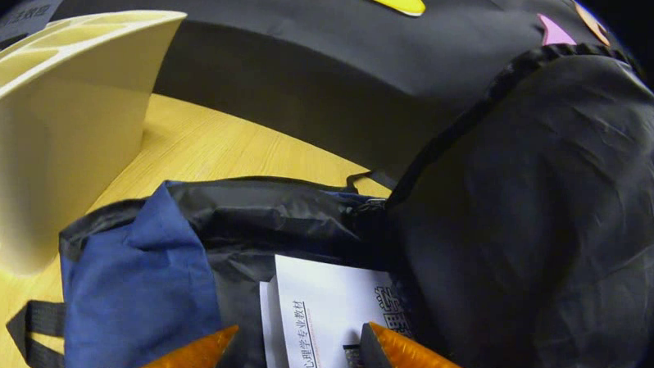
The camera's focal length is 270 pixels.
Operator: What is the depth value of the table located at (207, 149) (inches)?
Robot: Along the camera's viewing axis, the table located at (207, 149) is 11.8 in out.
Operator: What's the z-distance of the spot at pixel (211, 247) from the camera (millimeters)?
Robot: The z-distance from the camera to the spot at pixel (211, 247) is 149 mm.
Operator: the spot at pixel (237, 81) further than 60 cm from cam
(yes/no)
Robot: no
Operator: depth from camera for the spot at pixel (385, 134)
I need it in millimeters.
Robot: From the viewpoint of this photo, the spot at pixel (385, 134) is 450 mm away.
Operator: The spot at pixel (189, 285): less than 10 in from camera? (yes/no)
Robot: yes
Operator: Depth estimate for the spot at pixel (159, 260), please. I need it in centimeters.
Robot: The range from the camera to the spot at pixel (159, 260) is 11.8 cm.
